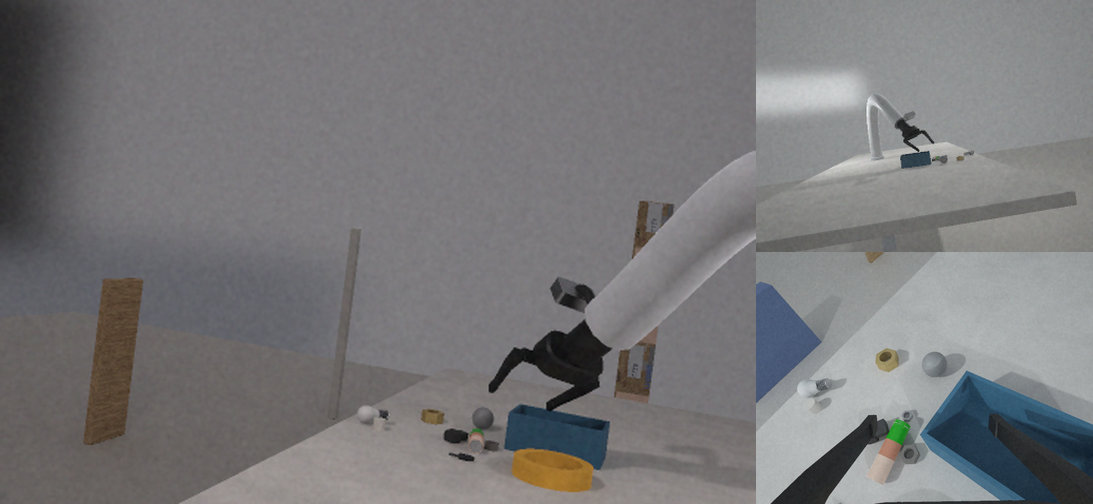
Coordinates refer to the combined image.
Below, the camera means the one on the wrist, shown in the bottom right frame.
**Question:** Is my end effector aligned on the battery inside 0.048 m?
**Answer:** no

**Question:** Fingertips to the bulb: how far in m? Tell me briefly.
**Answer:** The fingertips are 0.220 m from the bulb.

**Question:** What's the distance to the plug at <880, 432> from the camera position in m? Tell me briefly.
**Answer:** Depth: 0.239 m.

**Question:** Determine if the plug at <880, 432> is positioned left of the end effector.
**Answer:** yes

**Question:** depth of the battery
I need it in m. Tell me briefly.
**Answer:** 0.218 m from the camera.

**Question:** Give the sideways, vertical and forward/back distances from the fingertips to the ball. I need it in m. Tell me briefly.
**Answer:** 0.008 m right, 0.030 m up and 0.104 m forward in the gripper frame.

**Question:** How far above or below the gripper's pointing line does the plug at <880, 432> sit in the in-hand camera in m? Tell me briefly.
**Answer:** 0.046 m down in the wrist view.

